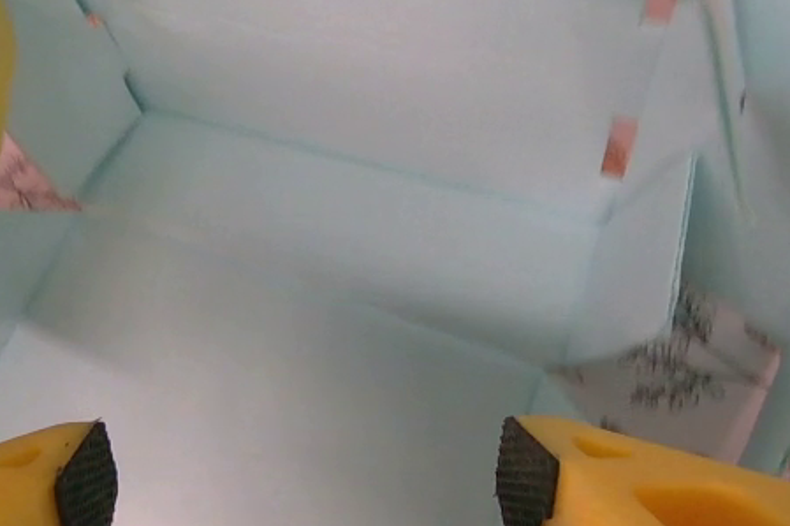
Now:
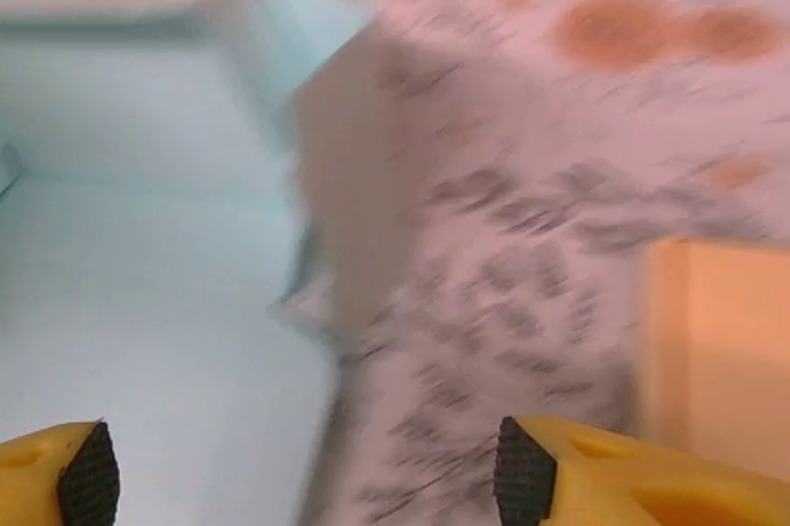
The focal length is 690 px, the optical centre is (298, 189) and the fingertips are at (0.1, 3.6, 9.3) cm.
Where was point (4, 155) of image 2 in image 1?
[131, 83]
